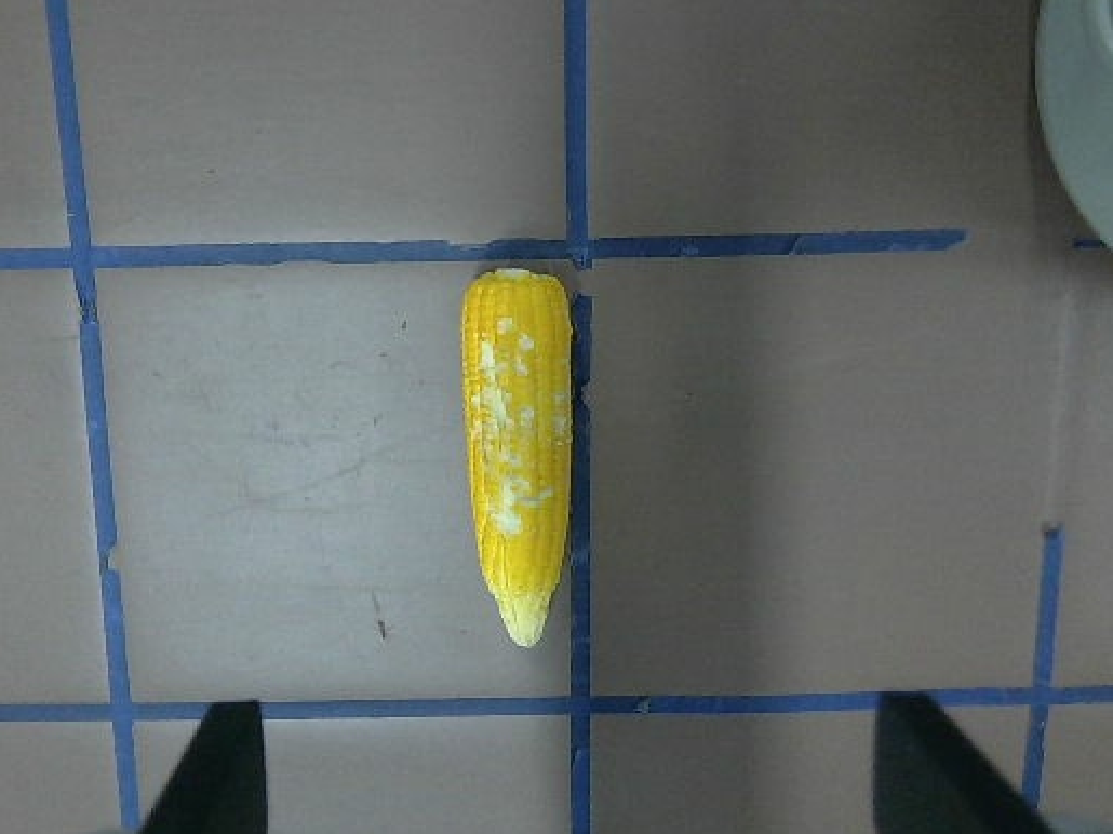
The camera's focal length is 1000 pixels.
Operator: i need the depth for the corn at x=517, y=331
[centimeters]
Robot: I'd estimate 43.3 cm.
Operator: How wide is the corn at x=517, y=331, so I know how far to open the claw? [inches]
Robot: Looks like 1.8 in.
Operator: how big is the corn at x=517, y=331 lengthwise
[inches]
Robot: Best guess, 7.0 in.
